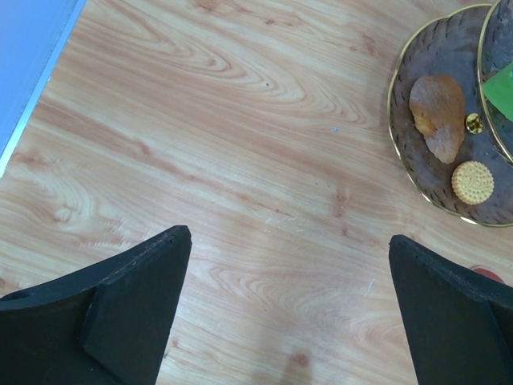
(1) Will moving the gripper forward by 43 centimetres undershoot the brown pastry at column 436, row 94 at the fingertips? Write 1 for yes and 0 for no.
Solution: 0
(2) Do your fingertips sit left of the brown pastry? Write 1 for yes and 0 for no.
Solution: 1
